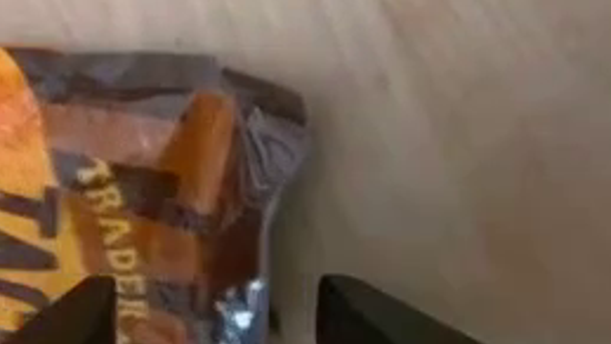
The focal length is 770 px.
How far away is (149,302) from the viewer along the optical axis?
11.5 cm

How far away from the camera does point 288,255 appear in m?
0.117

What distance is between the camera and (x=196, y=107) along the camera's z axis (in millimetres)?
110

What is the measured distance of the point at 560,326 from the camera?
10.4 centimetres

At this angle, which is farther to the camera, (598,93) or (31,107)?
(31,107)

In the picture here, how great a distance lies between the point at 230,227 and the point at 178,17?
0.033m

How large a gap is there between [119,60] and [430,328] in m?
0.062

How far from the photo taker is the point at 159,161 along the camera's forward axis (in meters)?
0.111

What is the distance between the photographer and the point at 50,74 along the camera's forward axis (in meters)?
0.120

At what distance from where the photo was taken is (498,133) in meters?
0.102

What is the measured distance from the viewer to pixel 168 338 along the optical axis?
0.378 ft

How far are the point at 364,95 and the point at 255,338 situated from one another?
0.038 meters

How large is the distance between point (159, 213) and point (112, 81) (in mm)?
23

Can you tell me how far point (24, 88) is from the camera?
120 mm

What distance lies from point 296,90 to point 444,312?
0.036 m

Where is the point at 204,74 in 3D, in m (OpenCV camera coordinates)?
(-0.015, -0.014, 0.112)

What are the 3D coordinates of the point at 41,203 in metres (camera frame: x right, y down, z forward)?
(-0.042, 0.005, 0.116)

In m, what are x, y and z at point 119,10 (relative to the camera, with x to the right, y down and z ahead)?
(-0.030, -0.026, 0.119)

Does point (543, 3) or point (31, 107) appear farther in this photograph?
point (31, 107)
